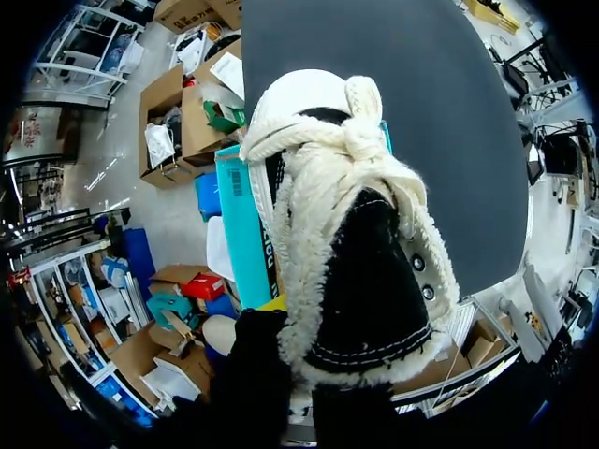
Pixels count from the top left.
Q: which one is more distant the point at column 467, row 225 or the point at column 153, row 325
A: The point at column 153, row 325.
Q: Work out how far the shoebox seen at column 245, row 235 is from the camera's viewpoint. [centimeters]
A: 28.0cm.
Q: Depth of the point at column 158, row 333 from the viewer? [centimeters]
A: 100.2cm.
